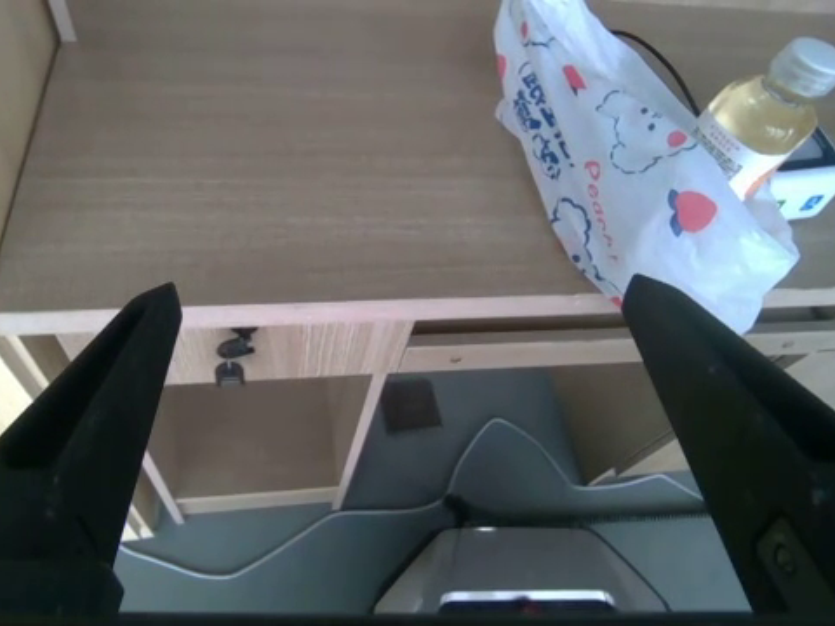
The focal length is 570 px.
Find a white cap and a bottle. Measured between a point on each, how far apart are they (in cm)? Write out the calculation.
White cap: at (808, 70), depth ≈ 36.3 cm
Bottle: at (757, 122), depth ≈ 39.0 cm
Gap in the image plane ≈ 2.7 cm
Depth gap = 39.0 - 36.3 = 2.7 cm
Distance = √(gap in the image plane² + depth gap²) = √(2.7² + 2.7²) = 3.8 cm
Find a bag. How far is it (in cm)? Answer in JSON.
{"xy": [649, 216], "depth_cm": 37.5}
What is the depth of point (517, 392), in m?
1.215
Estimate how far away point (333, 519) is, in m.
1.030
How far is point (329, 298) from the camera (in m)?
0.423
